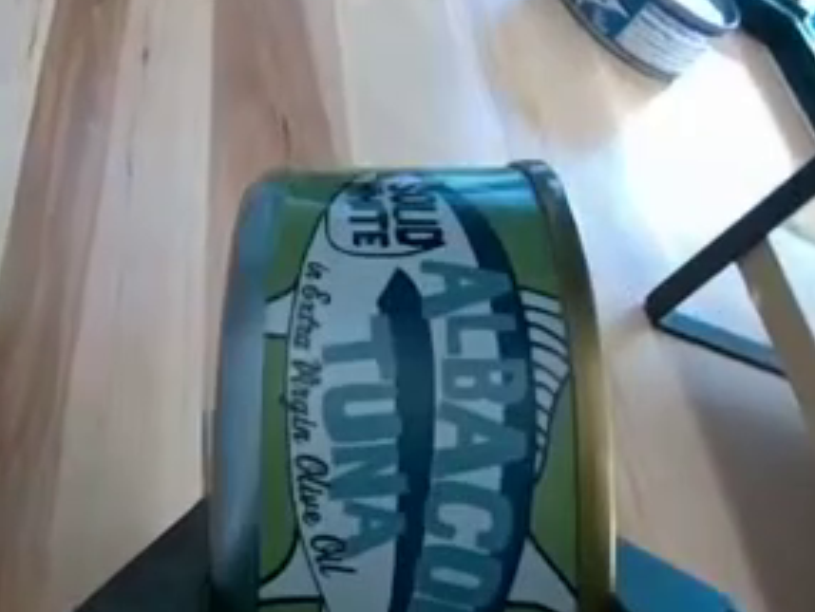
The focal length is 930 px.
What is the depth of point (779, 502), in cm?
27.9
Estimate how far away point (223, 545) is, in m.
0.079
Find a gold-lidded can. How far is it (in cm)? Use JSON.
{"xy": [408, 436], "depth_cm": 7.6}
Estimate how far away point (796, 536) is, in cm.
27.5
